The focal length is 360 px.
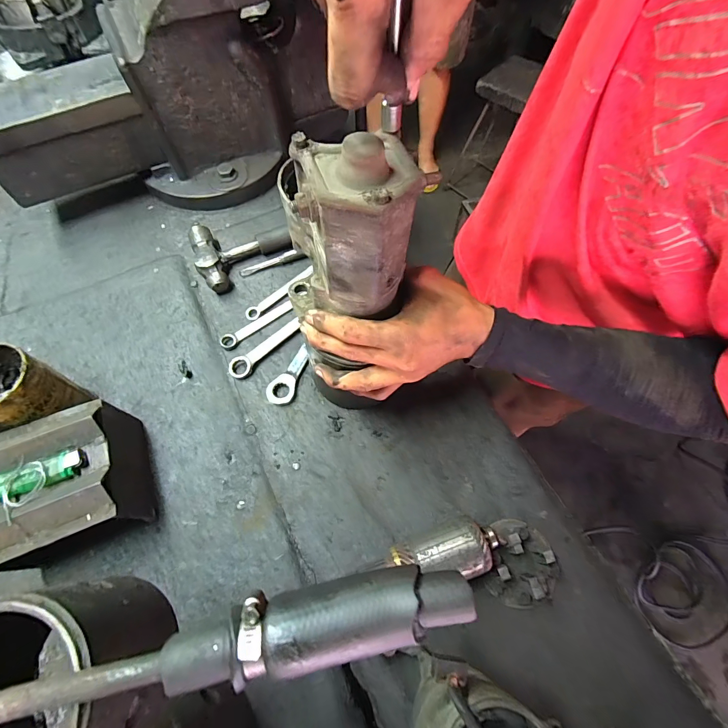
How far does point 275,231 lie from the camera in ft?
1.706

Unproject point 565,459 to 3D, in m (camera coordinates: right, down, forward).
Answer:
(0.713, 0.338, 1.260)

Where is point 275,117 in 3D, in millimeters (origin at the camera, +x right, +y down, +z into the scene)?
(-132, -368, 533)

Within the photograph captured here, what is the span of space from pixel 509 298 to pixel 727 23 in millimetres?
301

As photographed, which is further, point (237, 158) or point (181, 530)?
point (237, 158)

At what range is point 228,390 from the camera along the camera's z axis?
0.445m

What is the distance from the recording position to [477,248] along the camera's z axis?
506 millimetres

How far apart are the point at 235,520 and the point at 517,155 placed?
490mm

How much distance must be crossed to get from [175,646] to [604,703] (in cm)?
40.1

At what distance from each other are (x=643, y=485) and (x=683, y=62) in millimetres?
1422

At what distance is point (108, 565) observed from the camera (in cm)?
36.3

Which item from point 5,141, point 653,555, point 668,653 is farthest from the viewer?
point 653,555

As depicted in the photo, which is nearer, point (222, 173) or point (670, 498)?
point (222, 173)

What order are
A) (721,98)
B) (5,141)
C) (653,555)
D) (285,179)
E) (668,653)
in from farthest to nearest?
(653,555) → (5,141) → (668,653) → (285,179) → (721,98)

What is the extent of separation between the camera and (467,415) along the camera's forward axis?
43.7 cm

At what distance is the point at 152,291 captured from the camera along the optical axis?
50.7cm

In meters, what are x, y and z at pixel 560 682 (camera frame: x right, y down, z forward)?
(0.185, 0.301, 0.336)

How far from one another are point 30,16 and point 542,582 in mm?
1069

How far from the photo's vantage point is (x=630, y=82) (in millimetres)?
214

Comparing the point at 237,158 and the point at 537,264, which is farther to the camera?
the point at 237,158

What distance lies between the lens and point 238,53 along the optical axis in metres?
0.448

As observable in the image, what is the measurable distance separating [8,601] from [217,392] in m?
0.297

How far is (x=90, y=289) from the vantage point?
0.514 metres
